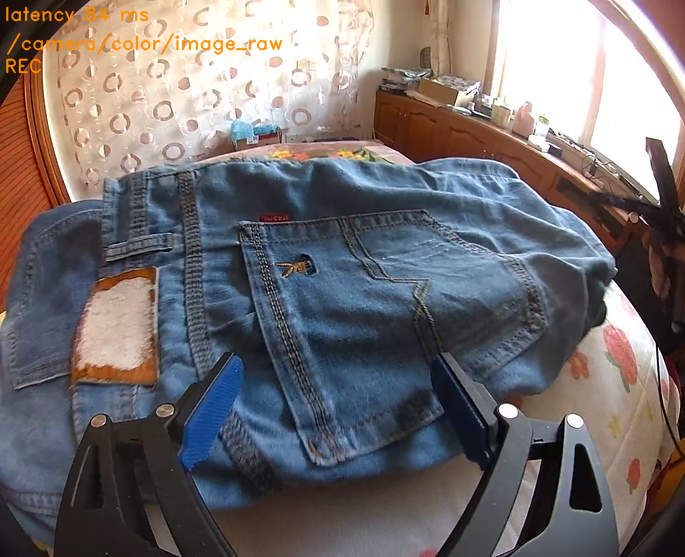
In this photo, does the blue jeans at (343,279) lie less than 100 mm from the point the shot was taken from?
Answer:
No
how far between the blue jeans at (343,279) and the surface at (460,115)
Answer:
Roughly 1486 mm in a straight line.
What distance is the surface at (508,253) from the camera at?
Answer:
It's about 165 mm away.
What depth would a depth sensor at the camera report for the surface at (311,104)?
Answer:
1447 mm or so.
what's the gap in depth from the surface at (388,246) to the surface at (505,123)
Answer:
886 mm more distance.
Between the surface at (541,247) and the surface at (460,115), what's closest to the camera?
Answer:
The surface at (541,247).
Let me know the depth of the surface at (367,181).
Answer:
Close to 180 mm.
